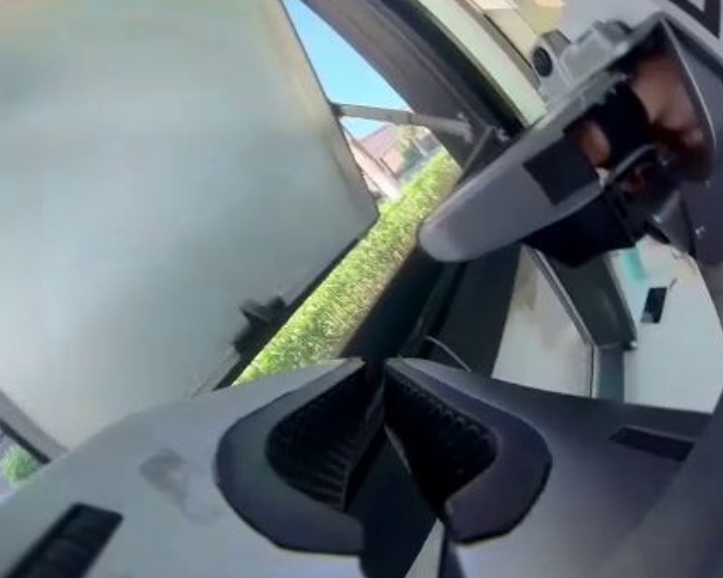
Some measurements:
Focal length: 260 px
Camera-wise, the point at [375, 80] or the point at [154, 290], which is closer? The point at [154, 290].
is the point at [220, 335] further away than 21 inches from cam No.
The point at [331, 92] or the point at [215, 104]: which one is nearer the camera? The point at [215, 104].
What's the length of the vector from the point at [270, 159] to the point at [220, 335]? In inches, please. A rough figure will do. Write numbers in words. Thirteen inches.
Depth to the point at [270, 159], please. In inches, please. A rough figure will do. Write numbers in words. Eighteen inches.
For this image, determine the depth of the point at [248, 220]. In inches, please. A rough figure will do. Write numbers in words. Seventeen inches.
Please compute the straight-line distance between the point at [154, 290] and the point at [248, 220]. In inches, please. A rough figure will do. Write numbers in words. Eight inches.
